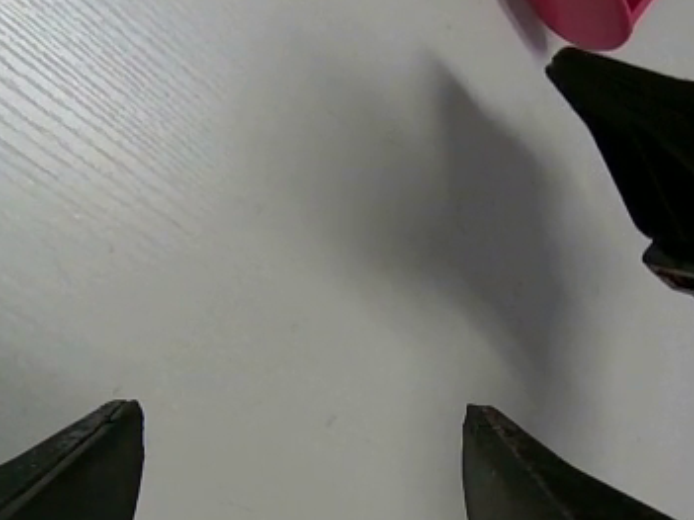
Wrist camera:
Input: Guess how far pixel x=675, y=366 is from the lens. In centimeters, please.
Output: about 50.7 centimeters
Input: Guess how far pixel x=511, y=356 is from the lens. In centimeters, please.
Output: about 39.3 centimeters
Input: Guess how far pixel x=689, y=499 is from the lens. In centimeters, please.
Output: about 56.0 centimeters
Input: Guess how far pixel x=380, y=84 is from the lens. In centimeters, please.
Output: about 31.0 centimeters
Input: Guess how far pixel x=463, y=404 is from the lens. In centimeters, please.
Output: about 37.6 centimeters
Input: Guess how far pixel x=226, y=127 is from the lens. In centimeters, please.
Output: about 27.0 centimeters
